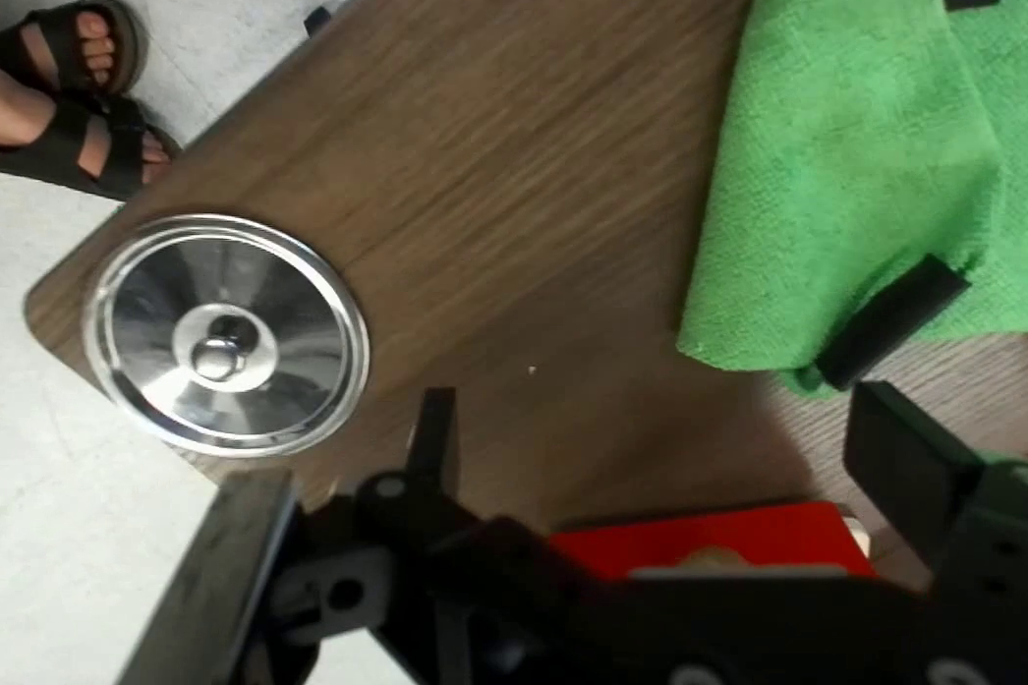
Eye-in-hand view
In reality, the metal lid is 9.6 cm wide.
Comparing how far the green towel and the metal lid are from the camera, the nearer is the green towel.
